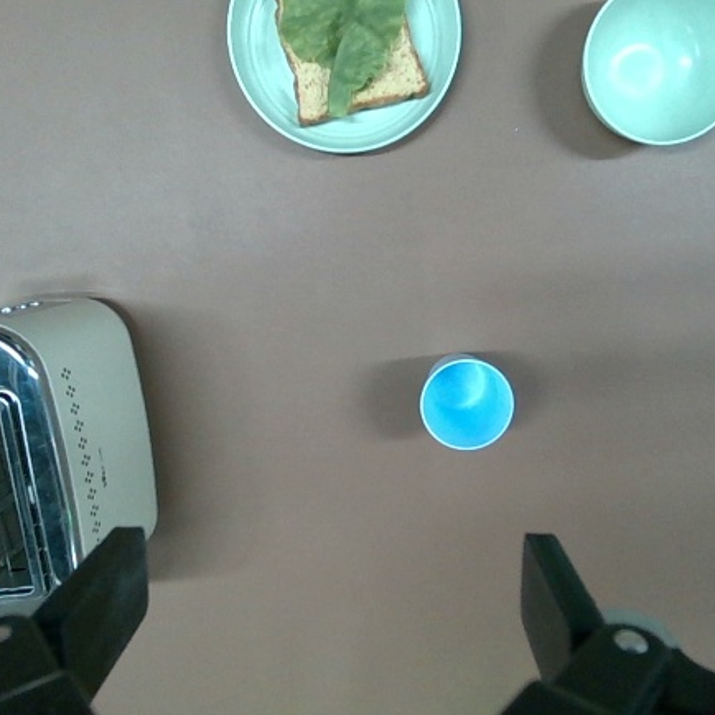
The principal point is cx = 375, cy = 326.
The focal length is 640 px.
Position of the toaster w.r.t. the fingertips, camera axes x right, y down, z forward, in cm.
[-23.2, -1.6, 26.8]
Give the blue cup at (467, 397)'s coordinates in the camera frame, in cm, with axes x right, y down, z forward.
[8.6, 6.7, 60.2]
